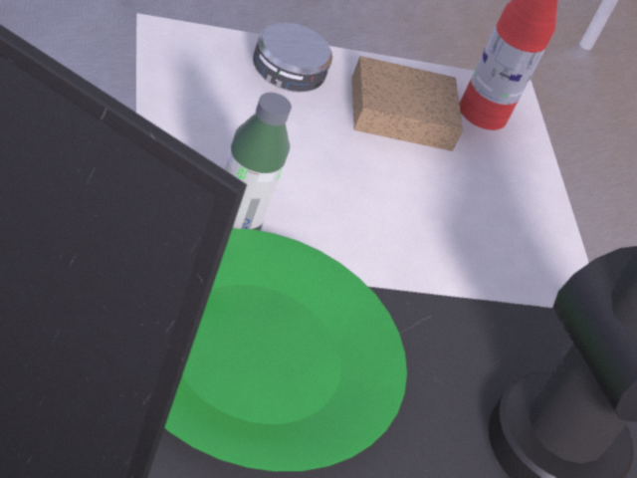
[INFO] distance from the bottle at <260, 157> to the can at <292, 57>: 1 foot
[INFO] the bottle at <260, 157> z distance from camera: 4 feet
[INFO] depth reading for the box at <406, 104>: 5 feet
[INFO] Euclidean the spot at <545, 91>–the plate at <288, 360>: 5 feet
[INFO] depth to the plate at <288, 360>: 4 feet
[INFO] distant one of the spot at <17, 281>, the can at <292, 57>: the can at <292, 57>
